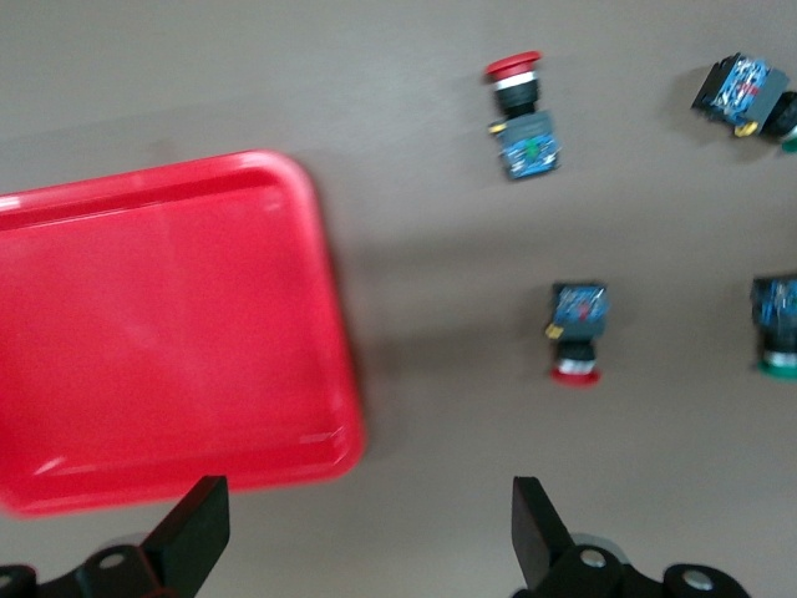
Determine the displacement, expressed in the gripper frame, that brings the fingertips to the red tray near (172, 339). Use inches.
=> left: 7 inches, up: 1 inch, forward: 9 inches
